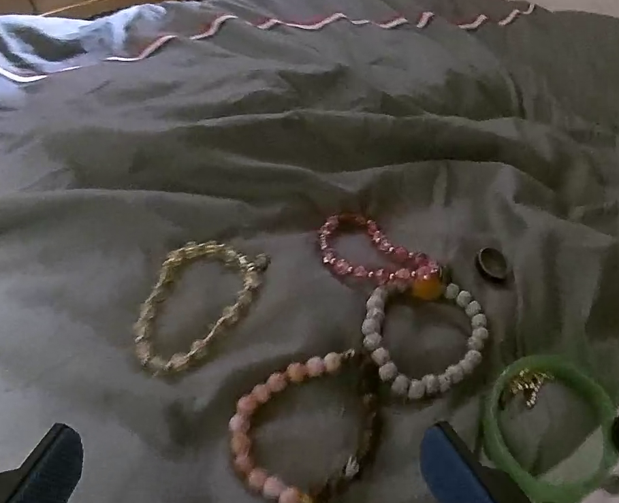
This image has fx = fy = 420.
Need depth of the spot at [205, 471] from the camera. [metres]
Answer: 0.135 metres
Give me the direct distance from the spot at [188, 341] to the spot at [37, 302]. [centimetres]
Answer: 8.3 centimetres
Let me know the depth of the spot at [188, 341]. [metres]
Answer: 0.173 metres
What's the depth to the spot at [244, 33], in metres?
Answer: 0.383 metres
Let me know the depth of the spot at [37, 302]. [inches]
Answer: 6.9 inches
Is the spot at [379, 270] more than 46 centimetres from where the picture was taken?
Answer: No
